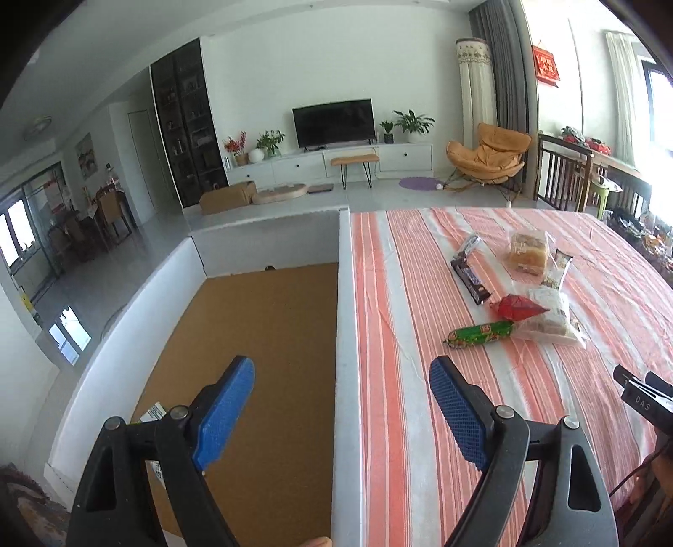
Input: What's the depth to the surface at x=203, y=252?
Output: 43.8 cm
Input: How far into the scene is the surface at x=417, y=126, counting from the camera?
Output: 234.1 cm
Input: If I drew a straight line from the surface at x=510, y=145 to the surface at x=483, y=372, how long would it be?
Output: 254.1 cm
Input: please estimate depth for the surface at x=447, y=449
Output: 19.3 cm
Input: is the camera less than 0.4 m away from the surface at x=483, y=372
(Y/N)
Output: Y
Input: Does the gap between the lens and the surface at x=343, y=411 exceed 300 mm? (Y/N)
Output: N
